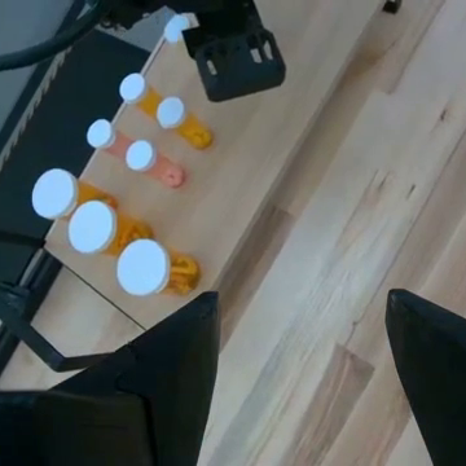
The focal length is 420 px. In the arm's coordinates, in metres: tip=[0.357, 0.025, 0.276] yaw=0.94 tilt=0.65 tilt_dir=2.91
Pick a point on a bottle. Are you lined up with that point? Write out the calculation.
Bottle: at (158, 271)
Spot straight below the gripper: (368, 331)
Offset right in the image ≈ -0.150 m
Offset up in the image ≈ 0.045 m
Image right, in the arm's axes = (cos(yaw), sin(yaw)) = (cos(0.94), sin(0.94)) = (0.590, 0.808)
Image up, in the arm's axes = (-sin(yaw), cos(yaw)) = (-0.808, 0.590)
Move = offset right × image right + offset up × image up = -0.150 × (0.590, 0.808) + 0.045 × (-0.808, 0.590) = (-0.125, -0.095) m
Goal = tip + move = (0.357, 0.025) + (-0.125, -0.095) = (0.232, -0.070) m
Distance to move = √((-0.125)² + (-0.095)²) = 0.157 m
Lined up (within 0.02 m)? 0.157 ≥ 0.02, so no
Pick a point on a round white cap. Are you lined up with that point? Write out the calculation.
Round white cap: at (92, 228)
Spot straight below the gripper: (368, 331)
Offset right in the image ≈ -0.215 m
Offset up in the image ≈ 0.084 m
Image right, in the arm's axes = (cos(yaw), sin(yaw)) = (cos(0.94), sin(0.94)) = (0.590, 0.808)
Image up, in the arm's axes = (-sin(yaw), cos(yaw)) = (-0.808, 0.590)
Move = offset right × image right + offset up × image up = -0.215 × (0.590, 0.808) + 0.084 × (-0.808, 0.590) = (-0.195, -0.124) m
Goal = tip + move = (0.357, 0.025) + (-0.195, -0.124) = (0.162, -0.099) m
Distance to move = √((-0.195)² + (-0.124)²) = 0.231 m
Lined up (within 0.02 m)? 0.231 ≥ 0.02, so no
